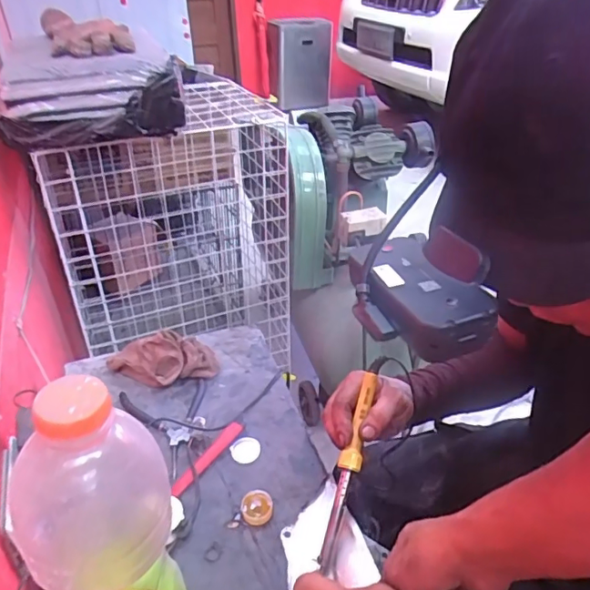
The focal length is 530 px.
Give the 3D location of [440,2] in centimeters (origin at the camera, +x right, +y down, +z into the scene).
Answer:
(67.9, -136.9, 246.3)

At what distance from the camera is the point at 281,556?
52.5cm

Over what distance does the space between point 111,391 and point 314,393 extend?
82.5cm

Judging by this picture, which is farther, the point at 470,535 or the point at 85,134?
the point at 85,134

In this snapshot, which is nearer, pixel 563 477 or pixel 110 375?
pixel 563 477

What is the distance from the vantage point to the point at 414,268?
318mm

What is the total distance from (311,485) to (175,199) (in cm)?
95.8

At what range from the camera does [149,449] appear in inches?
13.29

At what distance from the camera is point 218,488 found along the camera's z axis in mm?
587

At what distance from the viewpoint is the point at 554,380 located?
727 millimetres

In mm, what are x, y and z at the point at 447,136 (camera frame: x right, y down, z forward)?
(91, -95, 315)

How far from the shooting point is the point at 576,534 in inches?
12.76

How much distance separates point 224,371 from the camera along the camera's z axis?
747mm

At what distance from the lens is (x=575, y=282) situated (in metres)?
0.273

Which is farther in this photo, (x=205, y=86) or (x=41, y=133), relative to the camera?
(x=205, y=86)

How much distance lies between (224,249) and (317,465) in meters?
0.964

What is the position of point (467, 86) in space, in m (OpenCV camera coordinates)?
(0.095, -0.115, 0.291)

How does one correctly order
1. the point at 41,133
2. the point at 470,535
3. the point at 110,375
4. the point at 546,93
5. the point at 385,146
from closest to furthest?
the point at 546,93, the point at 470,535, the point at 110,375, the point at 41,133, the point at 385,146

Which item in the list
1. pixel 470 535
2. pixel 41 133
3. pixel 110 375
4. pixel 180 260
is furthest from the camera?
pixel 180 260

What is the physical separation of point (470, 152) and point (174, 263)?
4.155 feet

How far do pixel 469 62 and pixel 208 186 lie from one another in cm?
114.2

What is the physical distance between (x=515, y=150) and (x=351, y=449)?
378 millimetres

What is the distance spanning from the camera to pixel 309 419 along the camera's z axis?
58.08 inches
